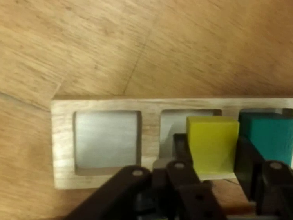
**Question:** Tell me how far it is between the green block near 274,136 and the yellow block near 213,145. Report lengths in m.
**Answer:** Roughly 0.041 metres.

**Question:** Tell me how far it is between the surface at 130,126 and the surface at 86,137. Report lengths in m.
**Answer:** Roughly 0.026 metres.

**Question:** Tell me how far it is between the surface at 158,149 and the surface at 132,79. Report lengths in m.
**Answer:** Roughly 0.045 metres.

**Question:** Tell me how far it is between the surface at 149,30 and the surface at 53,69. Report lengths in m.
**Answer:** Roughly 0.061 metres.

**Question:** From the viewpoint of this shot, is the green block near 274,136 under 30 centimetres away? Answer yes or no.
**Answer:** yes

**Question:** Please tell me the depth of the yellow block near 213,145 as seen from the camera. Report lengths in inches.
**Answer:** Estimated at 6.3 inches.

